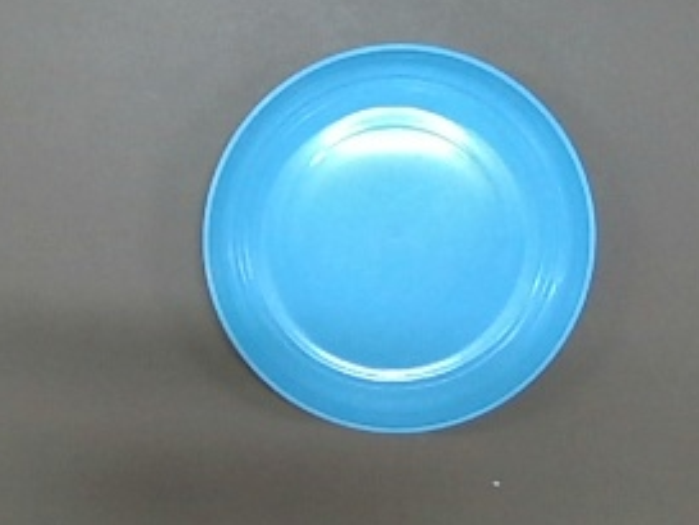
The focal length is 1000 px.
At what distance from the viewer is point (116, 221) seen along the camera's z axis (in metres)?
0.52

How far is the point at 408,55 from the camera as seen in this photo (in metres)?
0.50

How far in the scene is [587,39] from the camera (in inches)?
20.74

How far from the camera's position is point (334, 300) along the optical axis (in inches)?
20.63

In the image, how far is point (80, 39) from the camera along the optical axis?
0.51m

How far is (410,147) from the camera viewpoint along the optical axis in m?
0.52

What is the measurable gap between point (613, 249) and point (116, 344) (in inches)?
10.62

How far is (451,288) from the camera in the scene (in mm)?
529

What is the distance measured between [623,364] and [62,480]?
1.016 feet

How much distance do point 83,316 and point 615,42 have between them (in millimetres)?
316

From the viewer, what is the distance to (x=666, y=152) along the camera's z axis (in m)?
0.54

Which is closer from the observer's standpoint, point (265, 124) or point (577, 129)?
point (265, 124)

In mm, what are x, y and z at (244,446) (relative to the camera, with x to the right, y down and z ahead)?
(-57, 100, 537)

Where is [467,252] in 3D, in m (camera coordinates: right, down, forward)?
(0.061, -0.006, 0.527)

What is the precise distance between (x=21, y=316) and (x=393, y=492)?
0.729 feet

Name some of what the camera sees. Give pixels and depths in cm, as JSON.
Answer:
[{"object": "blue plate", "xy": [400, 236], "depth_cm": 52.4}]
